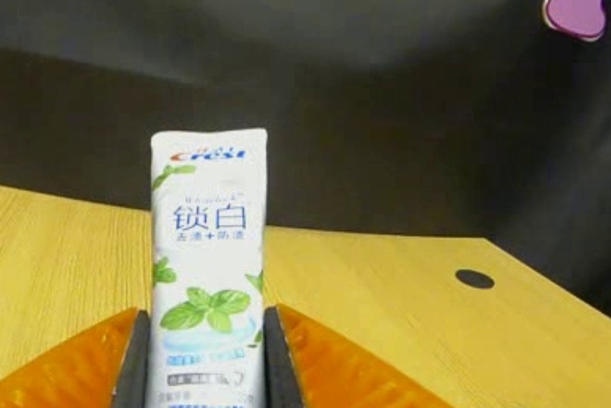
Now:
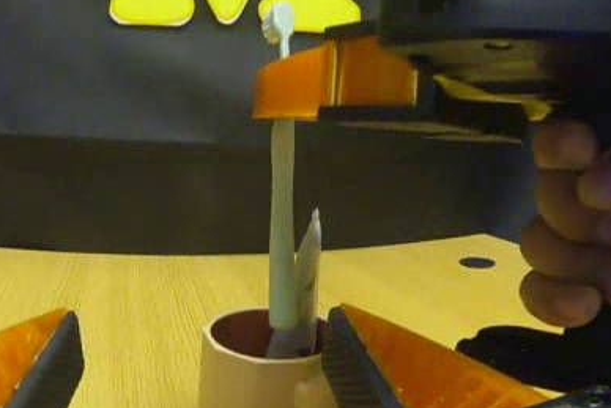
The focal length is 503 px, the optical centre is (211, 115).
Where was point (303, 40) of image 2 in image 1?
out of view
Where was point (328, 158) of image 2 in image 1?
[330, 121]
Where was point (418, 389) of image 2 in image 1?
on the gripper
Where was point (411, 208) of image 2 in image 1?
[414, 196]
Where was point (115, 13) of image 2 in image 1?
out of view
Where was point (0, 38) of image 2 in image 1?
out of view
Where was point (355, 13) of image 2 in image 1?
out of view
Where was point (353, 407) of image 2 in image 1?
on the gripper
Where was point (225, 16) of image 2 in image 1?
out of view
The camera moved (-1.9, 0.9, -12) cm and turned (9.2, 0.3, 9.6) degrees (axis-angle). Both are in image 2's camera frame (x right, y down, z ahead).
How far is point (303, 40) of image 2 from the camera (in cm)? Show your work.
In image 1: out of view, so can't triangulate
Depth by eye ~ 64.9 cm
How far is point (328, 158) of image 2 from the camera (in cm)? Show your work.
In image 1: (330, 121)
Lens distortion: too large to triangulate
Depth by eye ~ 67.8 cm
